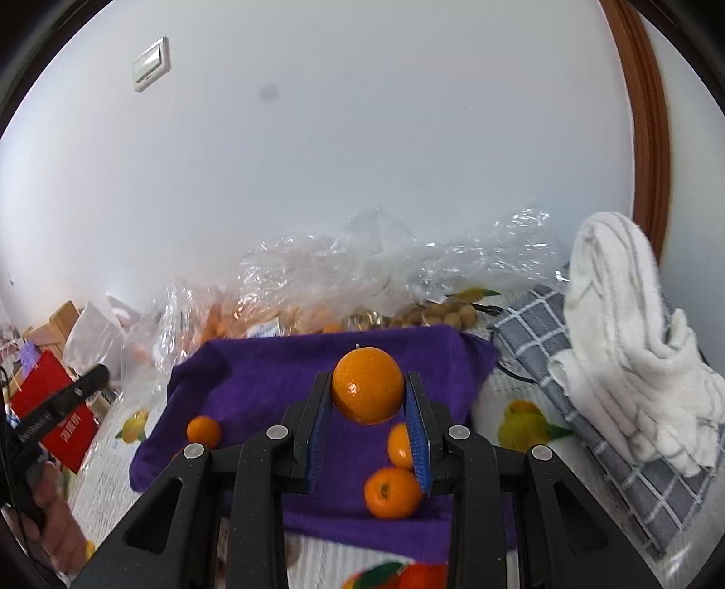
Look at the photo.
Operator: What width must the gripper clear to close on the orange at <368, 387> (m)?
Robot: 0.029 m
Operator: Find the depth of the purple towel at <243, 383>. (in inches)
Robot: 12.5 in
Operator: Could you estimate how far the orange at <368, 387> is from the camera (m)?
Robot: 0.103 m
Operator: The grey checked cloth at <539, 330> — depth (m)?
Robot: 0.251 m
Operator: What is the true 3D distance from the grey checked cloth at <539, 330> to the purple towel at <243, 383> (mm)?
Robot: 350 mm
